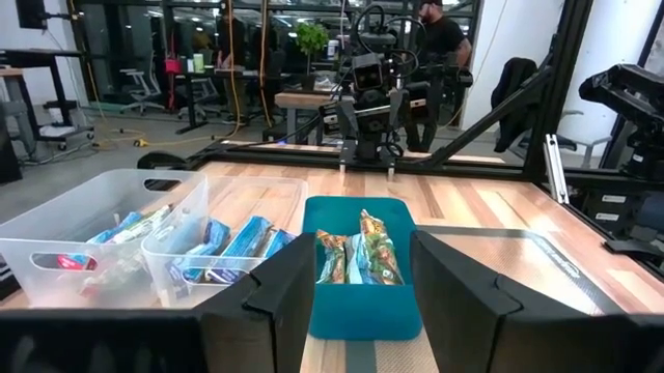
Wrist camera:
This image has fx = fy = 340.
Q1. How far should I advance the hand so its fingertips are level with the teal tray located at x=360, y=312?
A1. 14.1 centimetres or so.

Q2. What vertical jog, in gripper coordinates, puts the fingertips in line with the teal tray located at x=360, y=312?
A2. Move 14.4 centimetres down.

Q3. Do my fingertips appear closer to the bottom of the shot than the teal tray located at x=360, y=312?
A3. No.

